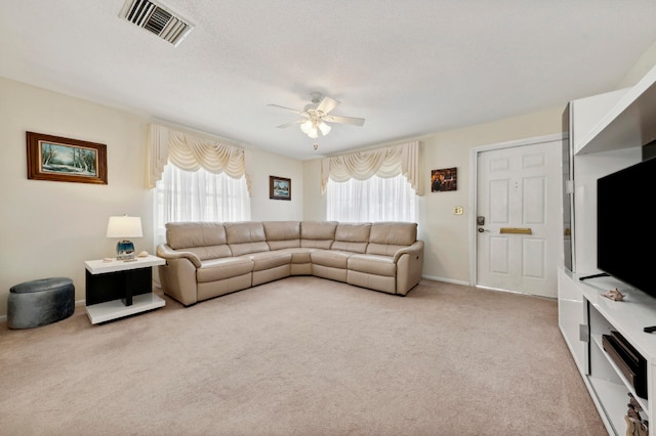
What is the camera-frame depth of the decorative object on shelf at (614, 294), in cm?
138.5
